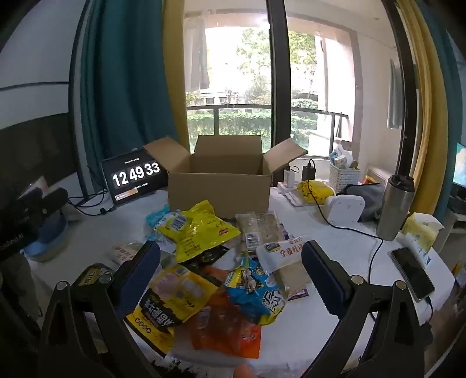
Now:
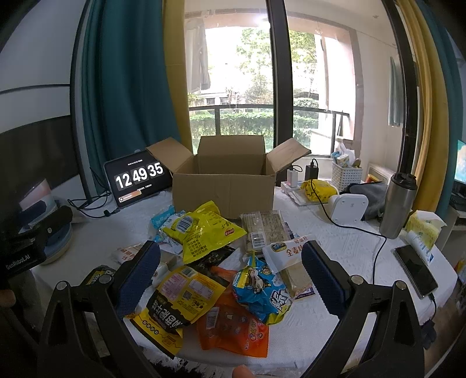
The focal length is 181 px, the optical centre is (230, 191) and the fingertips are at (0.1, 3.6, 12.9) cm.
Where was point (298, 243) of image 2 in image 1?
[292, 244]
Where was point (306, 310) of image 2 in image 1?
[299, 312]
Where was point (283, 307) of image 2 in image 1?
[276, 308]
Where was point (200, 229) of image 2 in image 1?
[194, 228]
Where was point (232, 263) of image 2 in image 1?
[226, 263]
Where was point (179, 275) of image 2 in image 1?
[173, 274]
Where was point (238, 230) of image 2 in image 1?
[232, 229]
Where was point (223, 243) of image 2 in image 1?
[217, 242]
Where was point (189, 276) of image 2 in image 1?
[181, 275]
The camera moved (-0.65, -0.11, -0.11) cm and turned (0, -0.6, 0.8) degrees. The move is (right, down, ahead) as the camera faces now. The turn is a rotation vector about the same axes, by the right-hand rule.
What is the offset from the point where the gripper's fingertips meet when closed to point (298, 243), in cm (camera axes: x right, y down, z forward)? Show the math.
Same point in image 1: (292, 244)
Lens distortion: small
Corrected for the turn = (292, 244) rotated by (0, 0.6, -0.8) degrees = (295, 243)
Disparity in x = 295 - 298 = -3 px, too small to triangulate
Depth ~ 29.1 cm
Right of the camera ~ 12.0 cm
Down from the camera ~ 9.2 cm
From the fingertips = (right, down, depth) - fingertips = (12.0, 9.2, 29.1) - (0.1, 3.6, 12.9) = (11.9, 5.6, 16.2) cm
If I closed now, would that point be between the fingertips? no
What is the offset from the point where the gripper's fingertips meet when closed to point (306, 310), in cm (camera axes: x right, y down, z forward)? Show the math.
Same point in image 1: (299, 312)
Lens distortion: too large to triangulate
Depth ~ 22.9 cm
Right of the camera ~ 12.5 cm
Down from the camera ~ 19.6 cm
From the fingertips = (right, down, depth) - fingertips = (12.5, 19.6, 22.9) - (0.1, 3.6, 12.9) = (12.4, 16.0, 10.0) cm
If I closed now, would that point be between the fingertips? no
